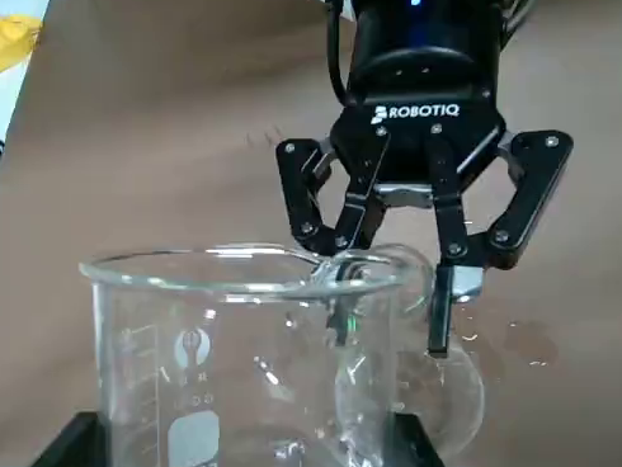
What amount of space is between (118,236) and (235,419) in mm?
386

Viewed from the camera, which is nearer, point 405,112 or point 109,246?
point 405,112

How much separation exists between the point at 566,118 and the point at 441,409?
339 mm

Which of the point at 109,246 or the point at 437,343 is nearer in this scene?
the point at 437,343

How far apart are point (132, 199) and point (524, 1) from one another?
0.40 m

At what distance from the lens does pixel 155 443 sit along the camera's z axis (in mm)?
129

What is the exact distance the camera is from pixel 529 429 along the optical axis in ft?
1.04

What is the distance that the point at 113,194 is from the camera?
52.2cm

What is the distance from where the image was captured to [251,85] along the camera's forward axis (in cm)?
63.0

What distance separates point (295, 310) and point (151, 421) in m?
0.05

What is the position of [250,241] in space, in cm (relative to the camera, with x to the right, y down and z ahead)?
(-5.6, 0.8, 45.3)

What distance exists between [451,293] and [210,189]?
0.36 metres

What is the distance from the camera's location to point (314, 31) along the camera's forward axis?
701 millimetres

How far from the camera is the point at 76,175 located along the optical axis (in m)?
0.55

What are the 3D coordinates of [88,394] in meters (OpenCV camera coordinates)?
(-0.174, 0.125, 0.366)

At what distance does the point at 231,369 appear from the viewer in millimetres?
135

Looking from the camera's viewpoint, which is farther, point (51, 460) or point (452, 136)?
point (452, 136)

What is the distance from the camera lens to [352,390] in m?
0.14

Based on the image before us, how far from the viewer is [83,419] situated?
0.12 metres

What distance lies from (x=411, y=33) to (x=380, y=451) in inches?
6.84

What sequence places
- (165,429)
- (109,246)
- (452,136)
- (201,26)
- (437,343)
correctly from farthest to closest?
(201,26)
(109,246)
(452,136)
(437,343)
(165,429)

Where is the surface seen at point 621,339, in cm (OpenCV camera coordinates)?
(21.5, 7.4, 35.2)

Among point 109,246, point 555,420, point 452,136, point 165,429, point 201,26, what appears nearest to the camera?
point 165,429
